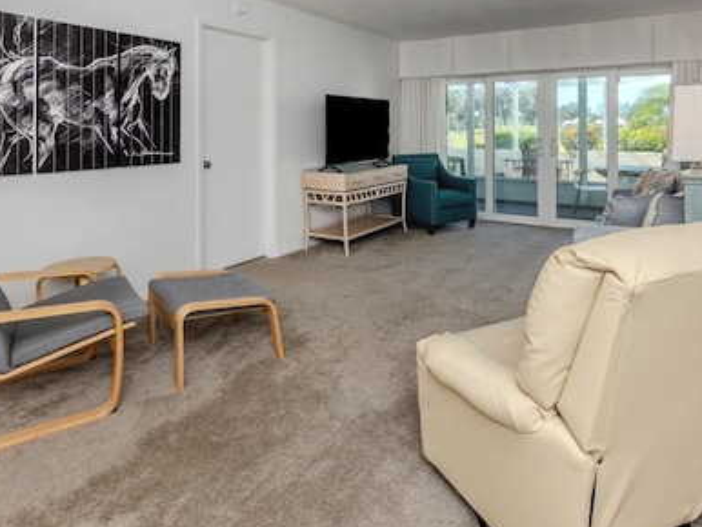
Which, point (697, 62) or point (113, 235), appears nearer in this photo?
point (113, 235)

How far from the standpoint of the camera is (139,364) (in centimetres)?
283

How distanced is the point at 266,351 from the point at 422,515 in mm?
1473

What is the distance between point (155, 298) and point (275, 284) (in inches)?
54.0

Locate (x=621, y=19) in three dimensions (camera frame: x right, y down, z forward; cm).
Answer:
(281, -254, 519)

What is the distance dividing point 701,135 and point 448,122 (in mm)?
4873

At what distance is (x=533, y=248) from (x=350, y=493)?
3970 millimetres

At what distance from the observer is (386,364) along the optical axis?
2746mm

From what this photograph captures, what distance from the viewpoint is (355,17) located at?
5266 mm

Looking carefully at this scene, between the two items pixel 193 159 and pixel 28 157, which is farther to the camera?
pixel 193 159

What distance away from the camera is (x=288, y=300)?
3807 mm

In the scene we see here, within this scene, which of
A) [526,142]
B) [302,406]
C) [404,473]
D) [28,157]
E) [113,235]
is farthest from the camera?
[526,142]

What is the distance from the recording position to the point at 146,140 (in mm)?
3685

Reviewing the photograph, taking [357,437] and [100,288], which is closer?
[357,437]

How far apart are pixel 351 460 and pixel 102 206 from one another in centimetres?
247

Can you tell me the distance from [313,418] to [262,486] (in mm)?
442

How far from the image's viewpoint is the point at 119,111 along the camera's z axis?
3.47m

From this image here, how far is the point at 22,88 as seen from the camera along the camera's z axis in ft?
9.69

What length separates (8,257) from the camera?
3108mm

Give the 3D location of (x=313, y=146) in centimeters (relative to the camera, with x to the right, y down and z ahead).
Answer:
(-36, -120, 541)

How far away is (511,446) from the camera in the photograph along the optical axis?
4.60ft

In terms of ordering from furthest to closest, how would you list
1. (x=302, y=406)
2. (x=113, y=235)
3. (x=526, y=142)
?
(x=526, y=142) → (x=113, y=235) → (x=302, y=406)

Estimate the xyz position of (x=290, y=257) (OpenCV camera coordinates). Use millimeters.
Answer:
(-550, -78, 5076)
